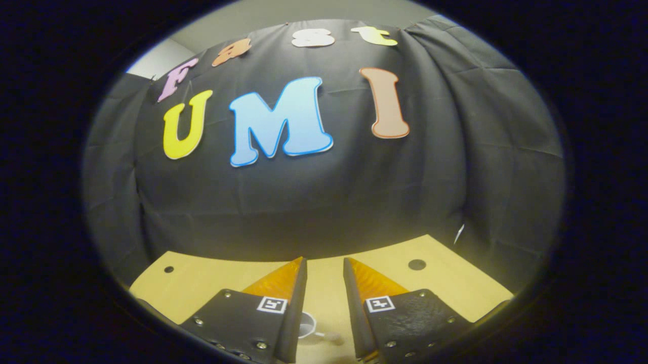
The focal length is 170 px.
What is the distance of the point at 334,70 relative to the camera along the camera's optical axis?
18.14 inches

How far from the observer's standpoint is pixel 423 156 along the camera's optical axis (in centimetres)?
52.0

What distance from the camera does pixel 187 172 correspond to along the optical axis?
475mm

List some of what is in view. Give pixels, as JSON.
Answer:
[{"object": "cup", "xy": [307, 324]}]

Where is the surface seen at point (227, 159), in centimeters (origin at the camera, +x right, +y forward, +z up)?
(-34.6, 49.5, 10.7)

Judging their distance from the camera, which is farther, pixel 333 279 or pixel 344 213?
pixel 344 213

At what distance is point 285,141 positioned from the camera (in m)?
0.48

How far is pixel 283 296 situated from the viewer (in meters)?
0.08

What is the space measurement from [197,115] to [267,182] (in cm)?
50.0

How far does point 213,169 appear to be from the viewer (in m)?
0.50

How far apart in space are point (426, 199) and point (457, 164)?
0.23 metres

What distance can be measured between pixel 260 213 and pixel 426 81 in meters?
0.93

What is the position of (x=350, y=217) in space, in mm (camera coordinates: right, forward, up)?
(85, 519, -117)

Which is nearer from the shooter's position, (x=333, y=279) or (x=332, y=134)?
(x=333, y=279)

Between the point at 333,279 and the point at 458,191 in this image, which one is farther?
the point at 458,191

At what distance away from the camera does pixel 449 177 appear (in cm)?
51.4

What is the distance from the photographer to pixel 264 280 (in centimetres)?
9.6

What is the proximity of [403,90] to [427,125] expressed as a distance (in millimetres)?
186
